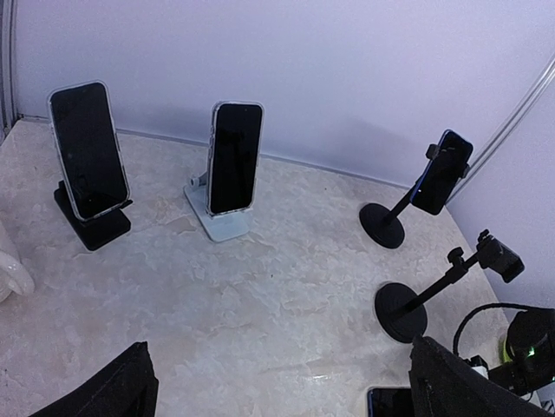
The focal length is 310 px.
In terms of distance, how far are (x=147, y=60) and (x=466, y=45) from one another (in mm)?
640

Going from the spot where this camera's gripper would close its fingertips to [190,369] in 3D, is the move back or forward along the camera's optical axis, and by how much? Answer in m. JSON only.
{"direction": "forward", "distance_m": 0.200}

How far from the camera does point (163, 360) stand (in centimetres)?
28.7

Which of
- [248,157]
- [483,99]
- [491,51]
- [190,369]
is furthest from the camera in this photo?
[483,99]

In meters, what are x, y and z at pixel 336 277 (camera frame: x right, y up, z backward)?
(0.092, -0.109, -0.476)

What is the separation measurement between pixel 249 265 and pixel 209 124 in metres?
0.292

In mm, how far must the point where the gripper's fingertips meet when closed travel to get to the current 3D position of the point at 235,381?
258

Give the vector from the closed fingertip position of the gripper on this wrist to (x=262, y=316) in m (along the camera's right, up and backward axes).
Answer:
(-0.022, -0.087, -0.283)

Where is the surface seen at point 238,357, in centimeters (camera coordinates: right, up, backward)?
(-4.7, -17.2, -32.6)

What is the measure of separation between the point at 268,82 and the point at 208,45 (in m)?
0.129

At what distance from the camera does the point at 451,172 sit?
0.463 meters

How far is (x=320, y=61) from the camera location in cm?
50.7

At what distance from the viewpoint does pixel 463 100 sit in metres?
0.634

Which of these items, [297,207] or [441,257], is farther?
[441,257]

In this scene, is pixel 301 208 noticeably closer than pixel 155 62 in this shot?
No

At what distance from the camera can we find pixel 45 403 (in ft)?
0.641

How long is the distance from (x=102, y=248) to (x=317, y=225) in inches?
13.97

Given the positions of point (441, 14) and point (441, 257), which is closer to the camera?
point (441, 14)

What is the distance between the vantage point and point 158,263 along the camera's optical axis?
364 mm

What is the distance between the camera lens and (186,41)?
1.408 feet

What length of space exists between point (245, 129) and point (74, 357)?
1.105 ft

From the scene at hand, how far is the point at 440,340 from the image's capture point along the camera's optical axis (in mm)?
471

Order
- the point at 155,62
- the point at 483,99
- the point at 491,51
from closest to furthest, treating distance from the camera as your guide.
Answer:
1. the point at 155,62
2. the point at 491,51
3. the point at 483,99

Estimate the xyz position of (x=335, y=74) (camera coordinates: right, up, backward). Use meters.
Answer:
(0.107, 0.253, -0.534)

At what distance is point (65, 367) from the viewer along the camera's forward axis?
0.231 meters

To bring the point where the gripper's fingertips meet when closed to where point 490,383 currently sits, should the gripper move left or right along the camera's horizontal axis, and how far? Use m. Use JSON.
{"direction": "right", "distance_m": 0.054}

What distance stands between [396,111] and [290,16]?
0.328 meters
